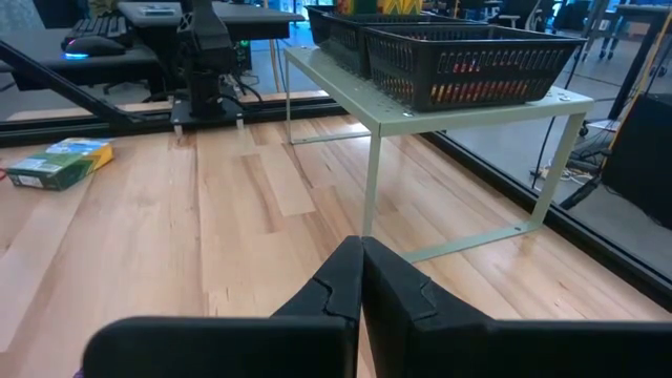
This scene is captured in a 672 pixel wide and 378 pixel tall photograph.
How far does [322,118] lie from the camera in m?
0.685

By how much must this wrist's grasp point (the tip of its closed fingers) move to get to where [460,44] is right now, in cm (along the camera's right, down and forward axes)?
(7.9, -12.2, 12.8)

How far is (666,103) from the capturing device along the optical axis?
176.1cm

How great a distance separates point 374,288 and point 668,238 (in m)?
2.403

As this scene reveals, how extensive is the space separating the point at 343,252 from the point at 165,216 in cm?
36.4

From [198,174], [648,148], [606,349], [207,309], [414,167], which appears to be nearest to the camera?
[606,349]

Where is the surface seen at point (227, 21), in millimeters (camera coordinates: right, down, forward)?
(-299, -483, 957)

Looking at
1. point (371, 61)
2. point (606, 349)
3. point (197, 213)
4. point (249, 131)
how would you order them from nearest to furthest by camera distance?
point (606, 349)
point (371, 61)
point (197, 213)
point (249, 131)

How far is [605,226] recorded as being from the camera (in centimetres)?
182.3

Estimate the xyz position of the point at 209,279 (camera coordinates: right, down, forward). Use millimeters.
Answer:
(-115, 82, 317)

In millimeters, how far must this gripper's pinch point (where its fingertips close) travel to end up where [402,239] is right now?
275

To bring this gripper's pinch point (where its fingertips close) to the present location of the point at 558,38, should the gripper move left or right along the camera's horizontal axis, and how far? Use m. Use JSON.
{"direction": "right", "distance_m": 0.168}

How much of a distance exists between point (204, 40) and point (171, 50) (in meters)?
0.400

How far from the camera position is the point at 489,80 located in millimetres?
265

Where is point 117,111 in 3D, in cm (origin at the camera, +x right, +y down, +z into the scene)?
(-36.5, -13.5, 57.0)

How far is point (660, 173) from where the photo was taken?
1818 millimetres

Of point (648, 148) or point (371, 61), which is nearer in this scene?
point (371, 61)

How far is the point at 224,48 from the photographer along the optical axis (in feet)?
1.833

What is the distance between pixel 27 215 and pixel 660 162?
100.66 inches

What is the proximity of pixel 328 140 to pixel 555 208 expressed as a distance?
35.3cm

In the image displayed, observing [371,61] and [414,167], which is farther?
[414,167]

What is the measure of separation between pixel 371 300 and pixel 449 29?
1.140 ft

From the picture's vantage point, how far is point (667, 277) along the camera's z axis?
1.022ft

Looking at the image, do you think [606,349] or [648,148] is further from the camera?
[648,148]

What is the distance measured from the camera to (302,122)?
2.178ft

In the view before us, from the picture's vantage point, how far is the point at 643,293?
1.037ft

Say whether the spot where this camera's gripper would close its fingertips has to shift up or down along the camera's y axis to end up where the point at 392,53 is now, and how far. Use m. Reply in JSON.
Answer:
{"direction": "up", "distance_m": 0.131}
